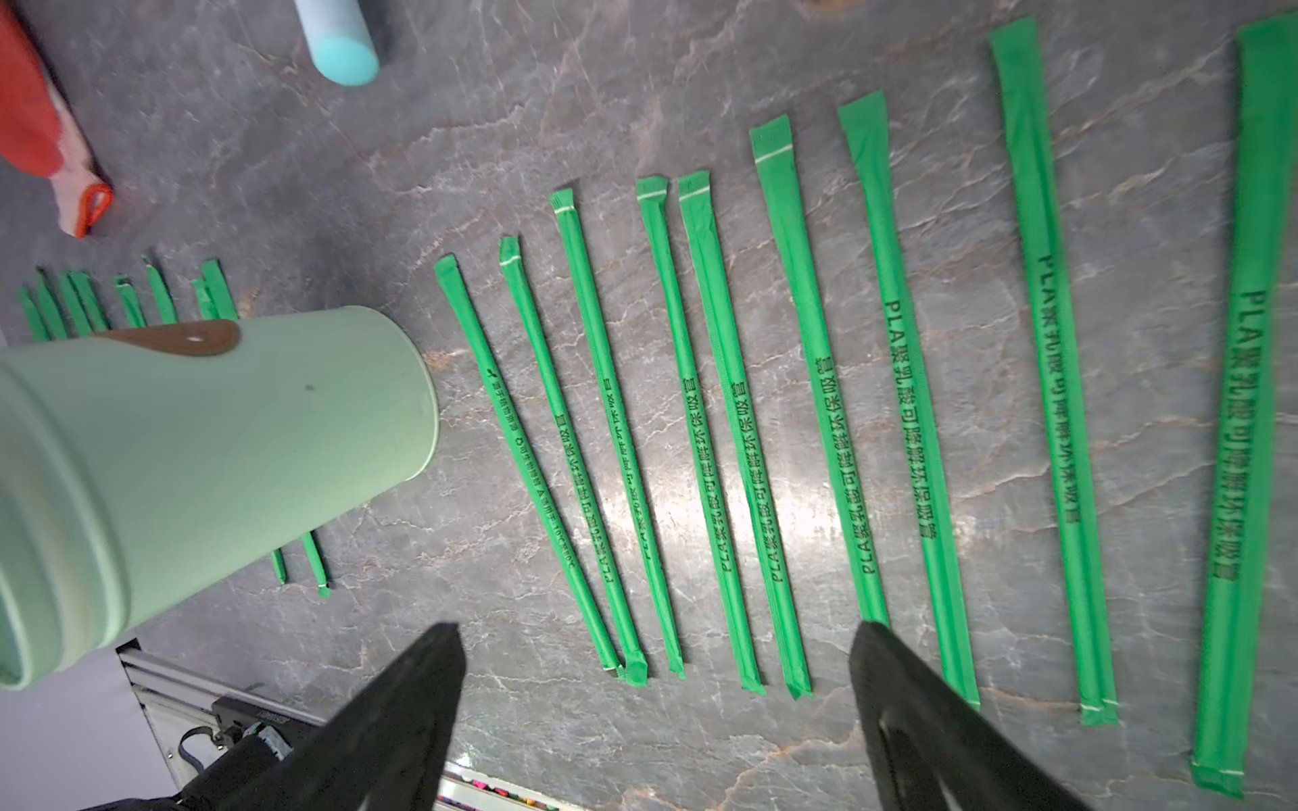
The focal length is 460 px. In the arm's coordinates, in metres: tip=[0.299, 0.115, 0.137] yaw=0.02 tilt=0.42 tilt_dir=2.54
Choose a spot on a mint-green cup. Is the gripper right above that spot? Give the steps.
Mint-green cup: at (173, 463)
Going straight down, the gripper lands at: (744, 460)
Error right in the picture ≈ -0.185 m
Error up in the picture ≈ 0.012 m
Picture right, in the arm's axes = (cos(yaw), sin(yaw)) = (cos(0.02), sin(0.02)) = (1.000, 0.020)
Picture up, in the arm's axes = (-sin(yaw), cos(yaw)) = (-0.020, 1.000)
Move = error right × picture right + error up × picture up = -0.185 × (1.000, 0.020) + 0.012 × (-0.020, 1.000) = (-0.185, 0.008) m
Target = tip + move = (0.299, 0.115) + (-0.185, 0.008) = (0.114, 0.123) m
Distance to move = √((-0.185)² + 0.008²) = 0.185 m
Lined up (within 0.02 m)? 0.185 ≥ 0.02, so no
